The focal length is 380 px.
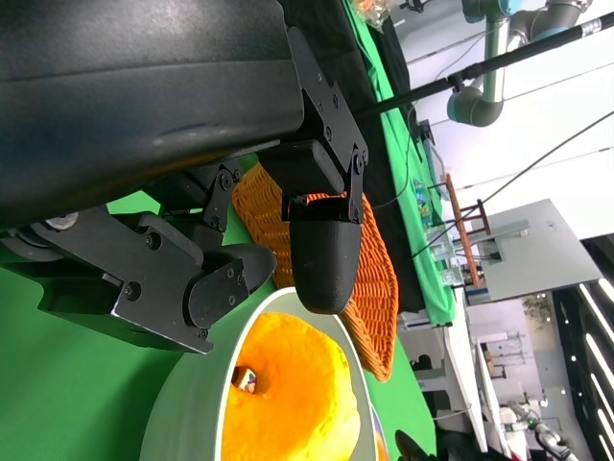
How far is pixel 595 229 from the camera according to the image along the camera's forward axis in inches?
83.46

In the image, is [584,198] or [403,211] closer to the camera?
[403,211]

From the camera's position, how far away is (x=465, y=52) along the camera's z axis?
5.742ft

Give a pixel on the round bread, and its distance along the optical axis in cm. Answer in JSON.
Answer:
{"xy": [288, 402], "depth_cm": 19.3}

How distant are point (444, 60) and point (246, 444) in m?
1.976

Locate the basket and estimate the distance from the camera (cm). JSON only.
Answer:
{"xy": [368, 279], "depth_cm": 53.8}

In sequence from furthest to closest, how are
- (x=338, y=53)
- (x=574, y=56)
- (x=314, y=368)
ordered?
(x=574, y=56)
(x=338, y=53)
(x=314, y=368)

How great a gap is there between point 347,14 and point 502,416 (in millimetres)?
2737

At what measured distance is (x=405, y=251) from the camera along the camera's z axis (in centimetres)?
99.2

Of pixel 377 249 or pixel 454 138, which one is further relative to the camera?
pixel 454 138

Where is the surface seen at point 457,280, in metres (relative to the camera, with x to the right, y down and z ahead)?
(0.414, 0.142, 1.077)

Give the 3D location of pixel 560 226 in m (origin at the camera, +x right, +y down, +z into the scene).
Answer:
(0.982, -0.021, 1.471)

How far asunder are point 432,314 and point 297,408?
3.153ft

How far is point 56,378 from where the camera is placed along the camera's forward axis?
19.1 centimetres

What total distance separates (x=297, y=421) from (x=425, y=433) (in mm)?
732

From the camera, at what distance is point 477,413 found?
1347 millimetres

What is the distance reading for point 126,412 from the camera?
21.9cm

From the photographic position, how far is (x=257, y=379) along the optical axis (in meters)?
0.209

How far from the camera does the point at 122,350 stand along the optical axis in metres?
0.228
